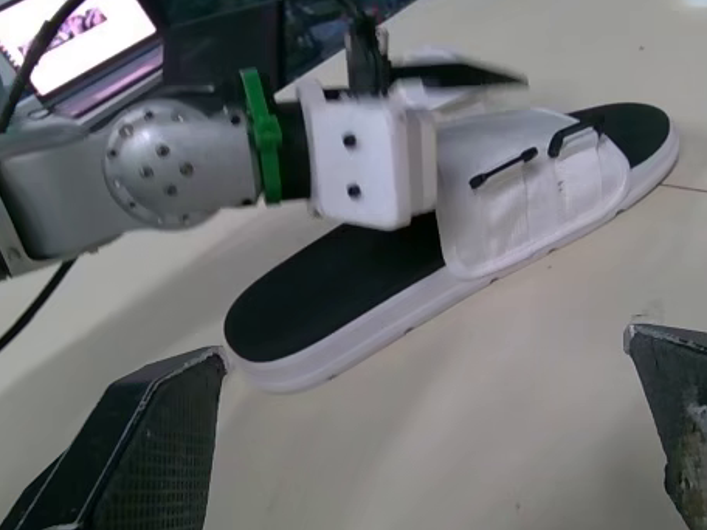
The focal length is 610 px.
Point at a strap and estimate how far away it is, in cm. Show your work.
Pixel: (265, 126)
Opposite edges: (254, 69), (280, 200)
Size in the image = sqrt((280 - 254)^2 + (200 - 69)^2) = 134 px
True size: about 5.6 cm
Distance from the camera = focal length * true size / size in the image = 610 * 5.6 / 134 = 25.5 cm
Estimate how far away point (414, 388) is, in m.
0.254
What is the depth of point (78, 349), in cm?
38.1
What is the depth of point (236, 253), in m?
0.401
